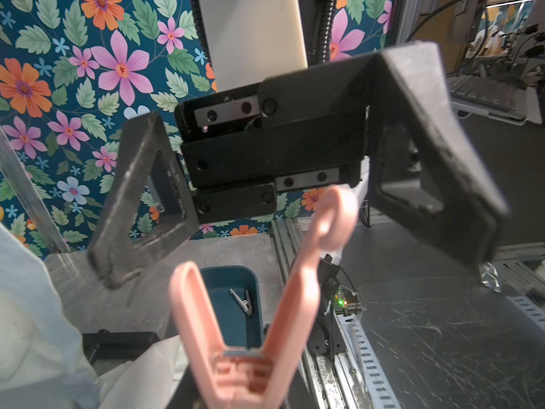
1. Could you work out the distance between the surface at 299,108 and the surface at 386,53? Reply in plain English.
The 3D distance between the surface at 299,108 and the surface at 386,53 comes to 3.6 cm.
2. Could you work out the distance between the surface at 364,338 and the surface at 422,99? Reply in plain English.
The 3D distance between the surface at 364,338 and the surface at 422,99 comes to 51.4 cm.
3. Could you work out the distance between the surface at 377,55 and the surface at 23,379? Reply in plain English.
The 3D distance between the surface at 377,55 and the surface at 23,379 comes to 39.6 cm.
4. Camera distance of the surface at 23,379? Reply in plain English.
The distance from the camera to the surface at 23,379 is 20.9 cm.
